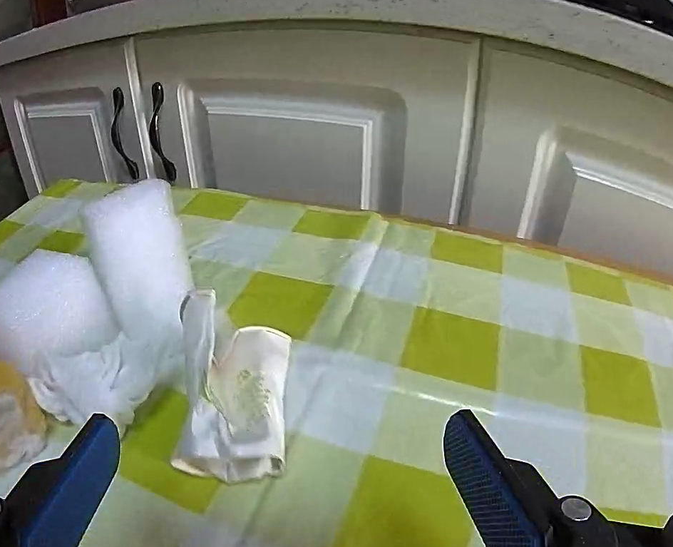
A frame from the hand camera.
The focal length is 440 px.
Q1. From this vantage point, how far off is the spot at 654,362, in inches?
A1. 9.4

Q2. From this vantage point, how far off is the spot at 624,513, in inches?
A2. 6.2

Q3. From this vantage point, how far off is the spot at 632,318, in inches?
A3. 10.8

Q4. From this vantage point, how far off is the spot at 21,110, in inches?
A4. 22.1

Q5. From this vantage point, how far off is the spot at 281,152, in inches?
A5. 17.7

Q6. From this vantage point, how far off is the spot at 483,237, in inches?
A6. 13.8

